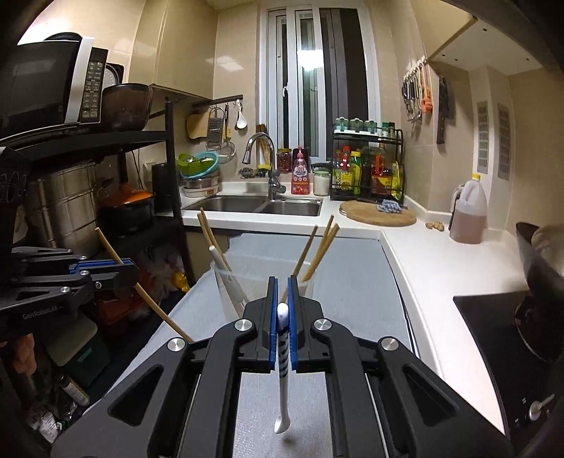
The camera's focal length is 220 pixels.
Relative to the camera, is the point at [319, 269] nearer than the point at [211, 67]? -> Yes
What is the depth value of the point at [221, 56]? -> 1.069 metres
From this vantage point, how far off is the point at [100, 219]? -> 0.543 metres
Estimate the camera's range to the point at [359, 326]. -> 0.365 metres
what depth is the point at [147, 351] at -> 0.292 metres
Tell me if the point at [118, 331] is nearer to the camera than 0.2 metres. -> No
